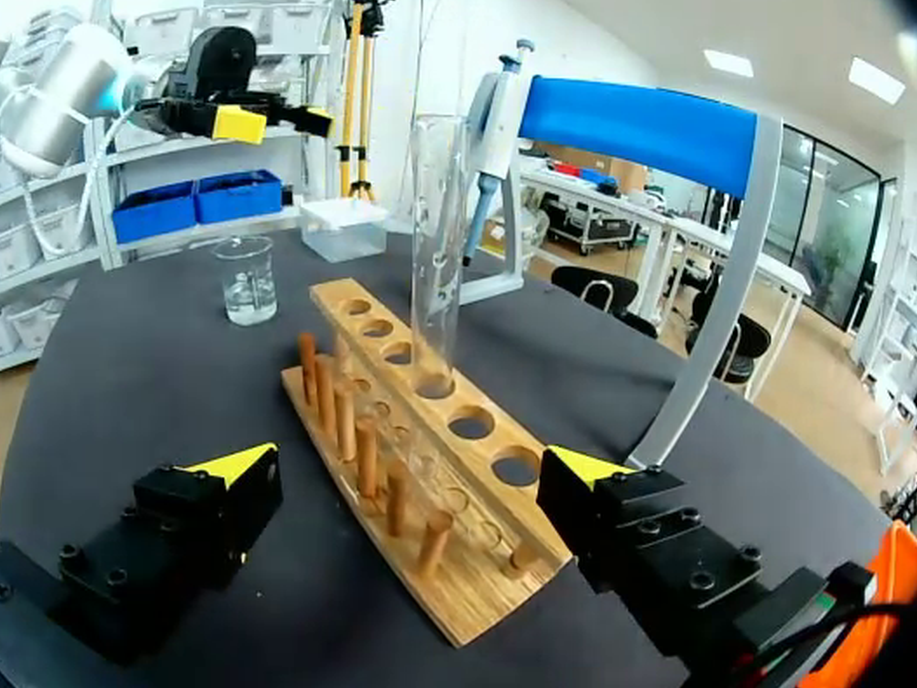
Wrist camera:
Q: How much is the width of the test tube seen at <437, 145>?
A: 0.8 in
